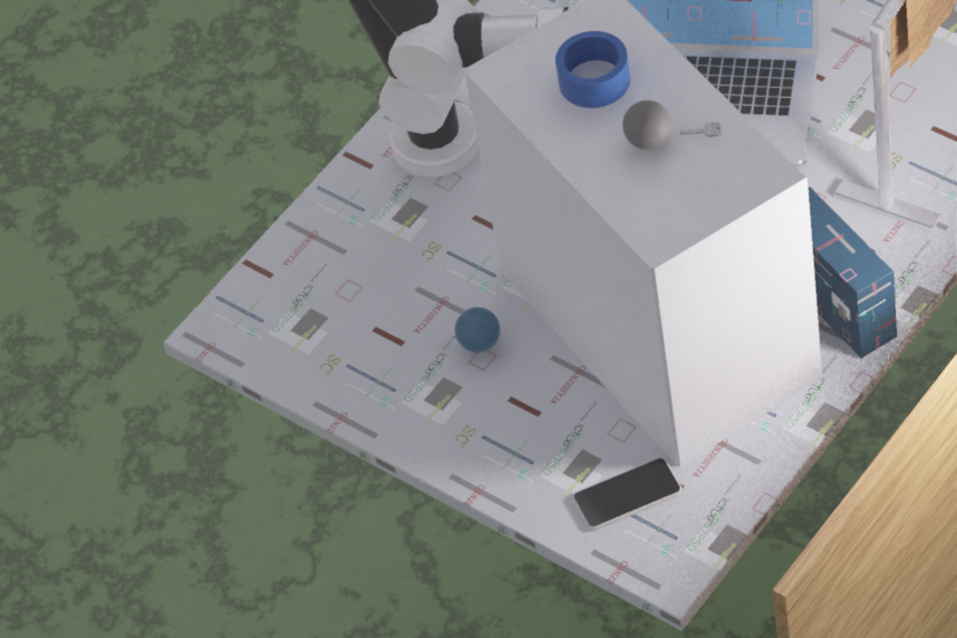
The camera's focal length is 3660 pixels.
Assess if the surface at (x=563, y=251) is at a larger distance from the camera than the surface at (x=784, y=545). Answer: nope
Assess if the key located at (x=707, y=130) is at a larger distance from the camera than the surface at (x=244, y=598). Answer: nope
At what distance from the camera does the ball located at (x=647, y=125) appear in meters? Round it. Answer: 4.9
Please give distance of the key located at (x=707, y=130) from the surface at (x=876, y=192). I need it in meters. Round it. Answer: 0.5
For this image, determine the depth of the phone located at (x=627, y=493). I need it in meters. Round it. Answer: 5.1
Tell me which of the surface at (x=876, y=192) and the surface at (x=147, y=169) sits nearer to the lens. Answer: surface at (x=876, y=192)
